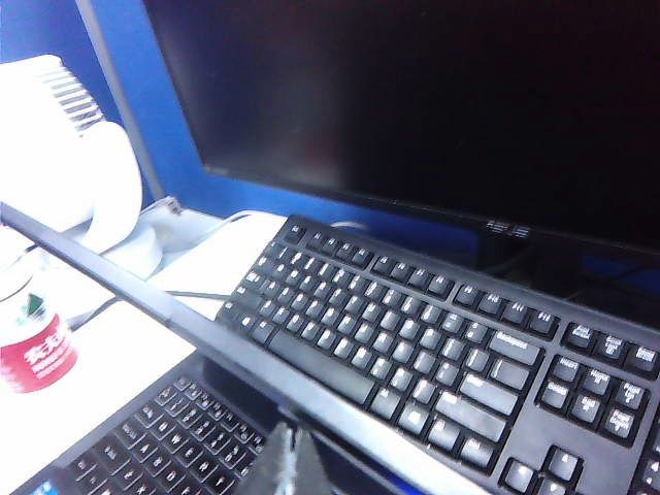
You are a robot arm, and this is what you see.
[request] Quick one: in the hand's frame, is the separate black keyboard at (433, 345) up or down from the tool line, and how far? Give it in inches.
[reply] Down: 6.9 inches
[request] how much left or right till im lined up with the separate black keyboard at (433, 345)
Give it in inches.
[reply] Right: 3.2 inches
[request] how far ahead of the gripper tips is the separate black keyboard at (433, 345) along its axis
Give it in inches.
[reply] 8.3 inches
